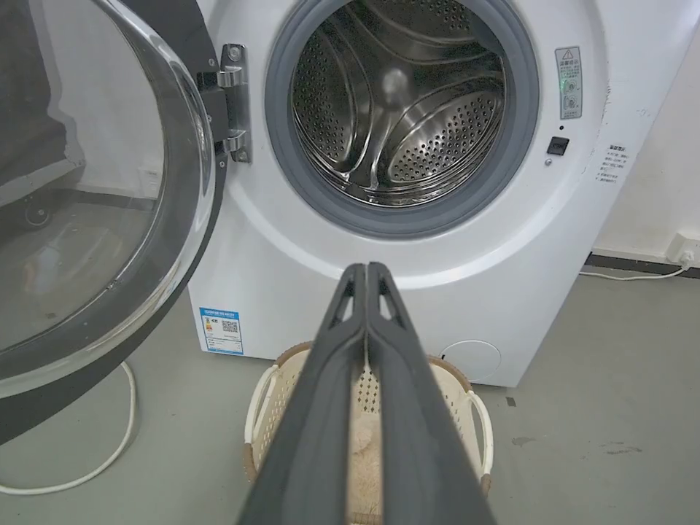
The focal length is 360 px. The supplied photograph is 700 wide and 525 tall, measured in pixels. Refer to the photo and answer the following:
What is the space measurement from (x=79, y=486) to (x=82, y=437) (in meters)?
0.08

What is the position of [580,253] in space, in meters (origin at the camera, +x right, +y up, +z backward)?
(0.330, 0.012, -0.488)

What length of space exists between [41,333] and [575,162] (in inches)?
23.56

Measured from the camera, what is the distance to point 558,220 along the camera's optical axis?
0.47 metres

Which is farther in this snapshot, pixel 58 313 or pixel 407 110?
pixel 407 110

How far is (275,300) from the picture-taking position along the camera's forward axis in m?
0.60

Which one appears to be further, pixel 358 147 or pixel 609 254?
pixel 609 254

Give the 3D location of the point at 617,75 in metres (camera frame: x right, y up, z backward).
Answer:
(0.296, 0.208, -0.362)

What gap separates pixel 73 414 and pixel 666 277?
1.58 metres

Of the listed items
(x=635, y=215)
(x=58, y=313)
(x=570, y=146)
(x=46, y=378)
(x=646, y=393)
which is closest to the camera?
(x=46, y=378)

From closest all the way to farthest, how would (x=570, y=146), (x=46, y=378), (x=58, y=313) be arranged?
(x=46, y=378) → (x=58, y=313) → (x=570, y=146)

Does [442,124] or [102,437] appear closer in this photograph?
[102,437]

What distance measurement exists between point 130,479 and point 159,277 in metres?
0.39

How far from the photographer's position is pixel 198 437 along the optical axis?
59.0 centimetres

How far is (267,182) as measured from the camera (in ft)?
1.66

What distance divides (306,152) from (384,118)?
34.5 centimetres

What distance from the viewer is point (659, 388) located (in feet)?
2.36

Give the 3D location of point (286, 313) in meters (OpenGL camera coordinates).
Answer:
(-0.108, -0.086, -0.613)

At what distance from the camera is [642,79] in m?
0.36

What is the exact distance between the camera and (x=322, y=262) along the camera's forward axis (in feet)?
1.85

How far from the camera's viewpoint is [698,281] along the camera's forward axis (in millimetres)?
1069

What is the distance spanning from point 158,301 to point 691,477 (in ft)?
2.87

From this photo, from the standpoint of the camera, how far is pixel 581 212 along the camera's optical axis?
1.488ft
